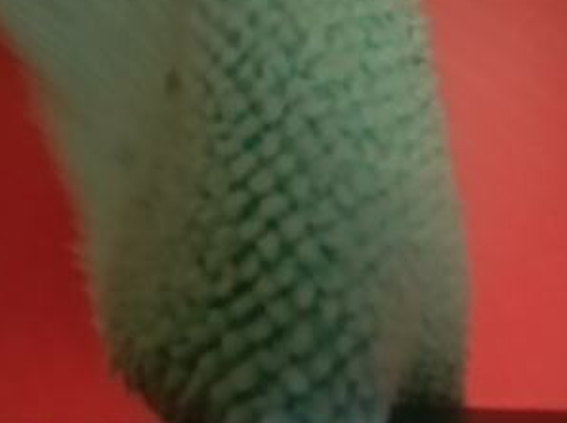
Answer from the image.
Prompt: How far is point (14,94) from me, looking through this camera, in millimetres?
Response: 126 millimetres

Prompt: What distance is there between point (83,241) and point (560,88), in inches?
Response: 4.2 inches

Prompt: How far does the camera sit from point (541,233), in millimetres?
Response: 143 millimetres

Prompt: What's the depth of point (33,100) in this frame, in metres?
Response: 0.125 metres

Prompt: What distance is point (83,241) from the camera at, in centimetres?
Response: 13.1 centimetres

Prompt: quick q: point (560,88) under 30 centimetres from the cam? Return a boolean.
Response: true

